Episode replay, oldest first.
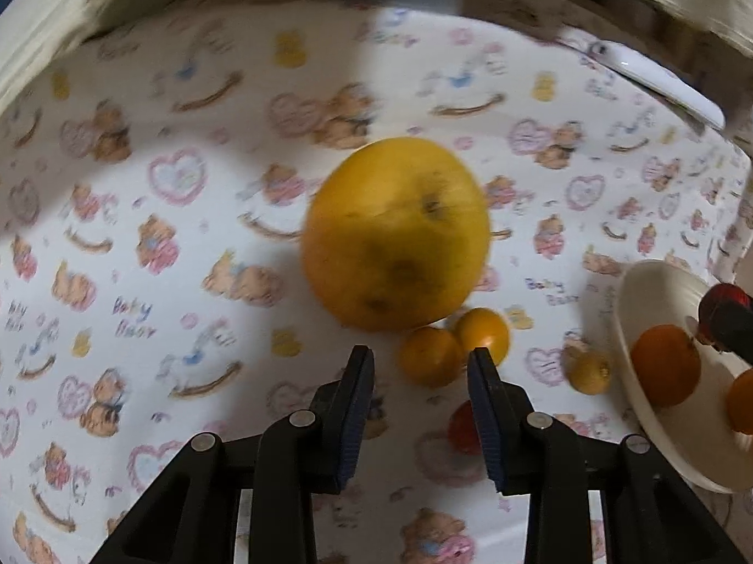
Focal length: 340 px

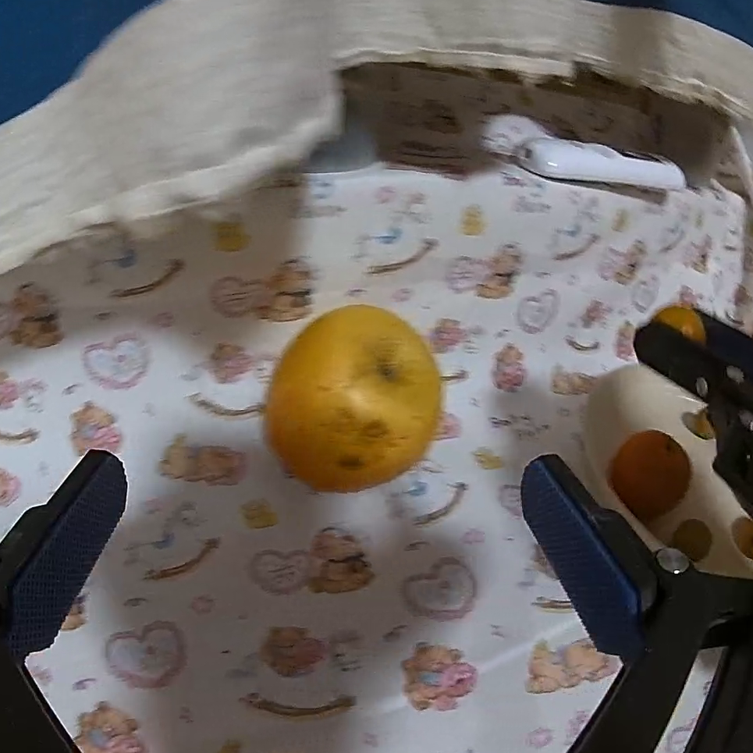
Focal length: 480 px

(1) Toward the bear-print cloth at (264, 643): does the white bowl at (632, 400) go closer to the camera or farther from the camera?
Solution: closer
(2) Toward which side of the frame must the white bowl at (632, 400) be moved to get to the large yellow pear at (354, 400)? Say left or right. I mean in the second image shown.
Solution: left
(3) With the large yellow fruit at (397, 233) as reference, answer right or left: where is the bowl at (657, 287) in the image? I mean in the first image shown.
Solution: right
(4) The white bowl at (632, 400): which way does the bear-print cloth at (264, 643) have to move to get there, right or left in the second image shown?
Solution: right
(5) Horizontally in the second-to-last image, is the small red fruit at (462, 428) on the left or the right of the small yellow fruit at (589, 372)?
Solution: left
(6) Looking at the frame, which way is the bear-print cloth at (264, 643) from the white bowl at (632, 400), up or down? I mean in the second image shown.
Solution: down
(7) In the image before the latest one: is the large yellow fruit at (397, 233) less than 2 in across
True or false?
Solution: false
